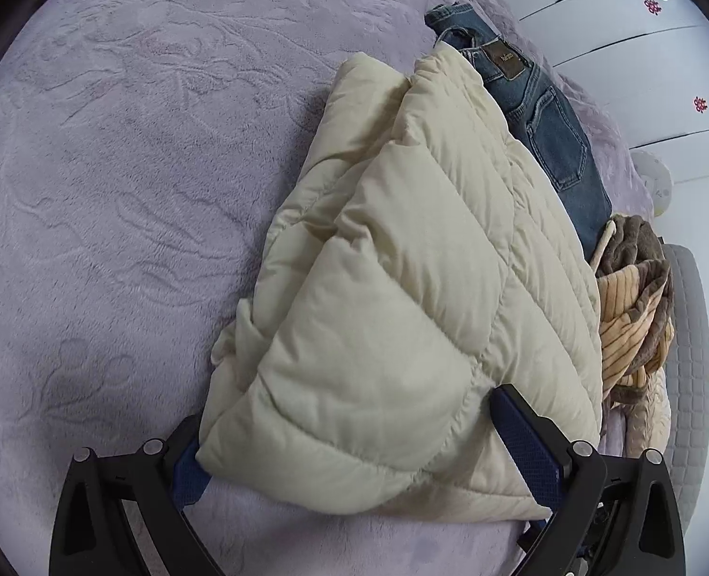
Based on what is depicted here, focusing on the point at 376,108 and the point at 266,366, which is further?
the point at 376,108

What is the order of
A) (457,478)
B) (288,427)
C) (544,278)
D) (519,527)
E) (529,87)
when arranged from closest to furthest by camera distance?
(288,427)
(457,478)
(544,278)
(519,527)
(529,87)

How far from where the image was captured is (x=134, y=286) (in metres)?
0.084

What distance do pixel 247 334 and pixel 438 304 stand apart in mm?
55

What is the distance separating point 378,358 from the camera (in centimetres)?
6.8

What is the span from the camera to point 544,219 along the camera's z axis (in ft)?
0.450

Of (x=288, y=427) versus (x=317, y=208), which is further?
(x=317, y=208)

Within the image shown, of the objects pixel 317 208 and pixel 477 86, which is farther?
pixel 477 86

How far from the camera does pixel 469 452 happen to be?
96 millimetres

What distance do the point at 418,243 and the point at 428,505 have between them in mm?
106

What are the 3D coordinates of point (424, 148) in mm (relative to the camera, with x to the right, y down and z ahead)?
(20, -42, 80)

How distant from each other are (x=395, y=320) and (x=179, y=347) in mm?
77

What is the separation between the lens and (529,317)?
0.358ft

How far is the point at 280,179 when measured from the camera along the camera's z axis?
12.2 cm

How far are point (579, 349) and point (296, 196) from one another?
0.185m

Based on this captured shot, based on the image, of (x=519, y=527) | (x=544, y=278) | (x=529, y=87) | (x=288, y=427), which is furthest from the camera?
(x=529, y=87)

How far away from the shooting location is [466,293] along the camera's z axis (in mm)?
85

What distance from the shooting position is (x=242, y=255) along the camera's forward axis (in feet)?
0.361

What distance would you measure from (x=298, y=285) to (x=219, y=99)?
3.90 inches

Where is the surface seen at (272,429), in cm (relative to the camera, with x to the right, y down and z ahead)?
(-1.9, 3.2, 6.1)

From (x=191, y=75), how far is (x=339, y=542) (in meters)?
0.239

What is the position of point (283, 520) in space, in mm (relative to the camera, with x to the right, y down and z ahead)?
(-33, 102, 98)

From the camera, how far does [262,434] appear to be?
6.0 cm
